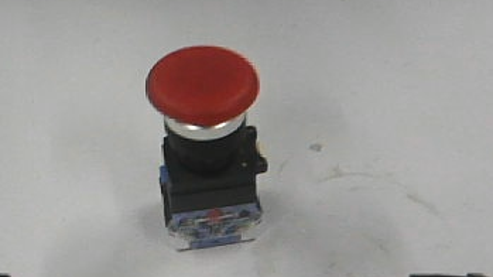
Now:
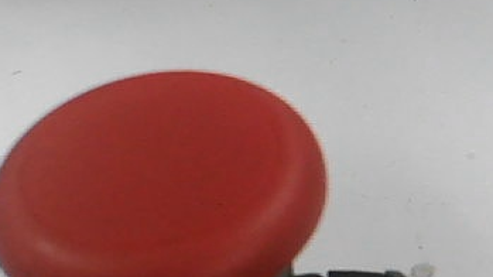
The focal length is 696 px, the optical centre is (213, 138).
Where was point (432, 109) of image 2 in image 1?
[340, 68]
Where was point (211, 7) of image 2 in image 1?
[216, 1]
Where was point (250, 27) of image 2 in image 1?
[240, 15]
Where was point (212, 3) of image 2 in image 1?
out of view
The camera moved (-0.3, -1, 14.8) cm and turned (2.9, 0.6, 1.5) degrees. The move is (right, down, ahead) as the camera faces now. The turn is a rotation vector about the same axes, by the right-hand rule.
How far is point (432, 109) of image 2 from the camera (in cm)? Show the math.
Match in image 1: (340, 68)
Lens distortion: small
Corrected for the turn = (340, 68) rotated by (-2.9, -0.6, -1.5) degrees = (331, 100)
Disparity in x = 331 - 432 = -101 px
Pixels from centre = 331 - 213 = 118 px
Depth = (focal length × move right - pixels from centre × move ahead) / disparity = (696 × (-0.3) - 118 × 14.8) / (-101) = (-208.8 - 1746.4) / (-101) = -1955.2 / (-101) = 19.4 cm
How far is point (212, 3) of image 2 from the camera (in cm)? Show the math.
Match in image 1: out of view, so can't triangulate
Estimated depth ≈ 25.4 cm
